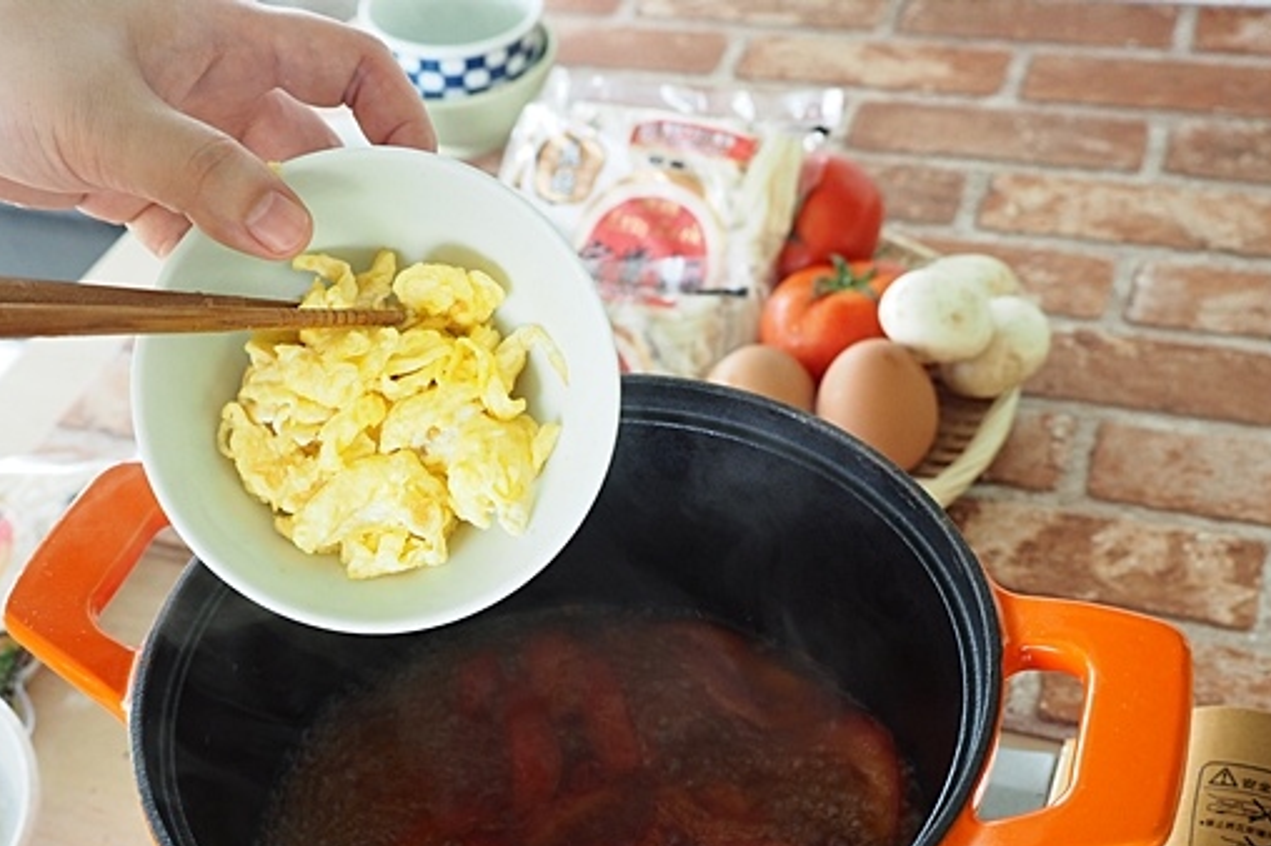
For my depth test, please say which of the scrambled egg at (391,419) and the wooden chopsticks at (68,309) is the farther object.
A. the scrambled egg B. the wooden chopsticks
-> A.
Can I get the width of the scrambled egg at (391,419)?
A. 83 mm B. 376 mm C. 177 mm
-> A.
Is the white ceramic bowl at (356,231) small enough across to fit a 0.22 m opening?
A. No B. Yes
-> B.
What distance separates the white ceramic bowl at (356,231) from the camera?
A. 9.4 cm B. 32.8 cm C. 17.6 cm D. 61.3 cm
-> D.
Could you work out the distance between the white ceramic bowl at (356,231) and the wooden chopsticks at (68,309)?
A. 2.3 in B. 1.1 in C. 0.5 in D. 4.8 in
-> D.
